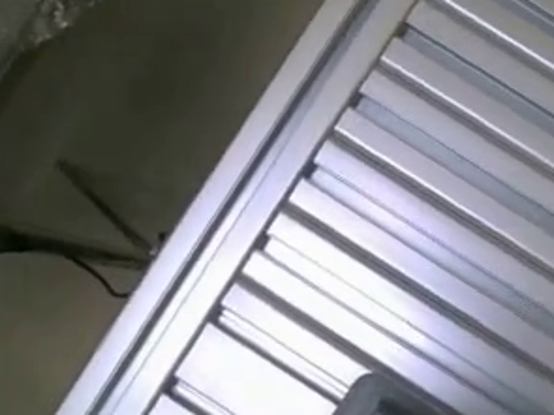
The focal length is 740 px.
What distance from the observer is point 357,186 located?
34.8 centimetres

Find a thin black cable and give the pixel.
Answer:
[87,267]

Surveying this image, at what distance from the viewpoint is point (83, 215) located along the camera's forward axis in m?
1.252

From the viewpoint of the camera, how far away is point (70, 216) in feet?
4.121

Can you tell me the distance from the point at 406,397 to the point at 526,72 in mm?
162

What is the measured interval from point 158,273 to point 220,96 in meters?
0.914

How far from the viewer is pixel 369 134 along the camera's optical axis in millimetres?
351

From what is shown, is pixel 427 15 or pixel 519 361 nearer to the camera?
pixel 519 361

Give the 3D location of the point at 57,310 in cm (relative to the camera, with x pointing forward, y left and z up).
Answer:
(122.7, 34.4, -16.7)

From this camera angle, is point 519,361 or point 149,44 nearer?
point 519,361

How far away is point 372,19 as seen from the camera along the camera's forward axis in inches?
14.18

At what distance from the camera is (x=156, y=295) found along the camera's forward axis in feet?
1.162

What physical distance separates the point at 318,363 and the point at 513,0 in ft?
0.638

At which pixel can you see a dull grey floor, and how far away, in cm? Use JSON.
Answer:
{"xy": [19, 350], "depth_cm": 122.6}

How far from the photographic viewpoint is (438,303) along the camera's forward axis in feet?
1.088

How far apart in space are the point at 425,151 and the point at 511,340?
97mm

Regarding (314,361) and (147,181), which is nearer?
(314,361)

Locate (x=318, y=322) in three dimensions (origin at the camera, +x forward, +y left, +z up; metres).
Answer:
(0.340, -0.019, -0.053)

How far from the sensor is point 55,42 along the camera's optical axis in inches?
51.87
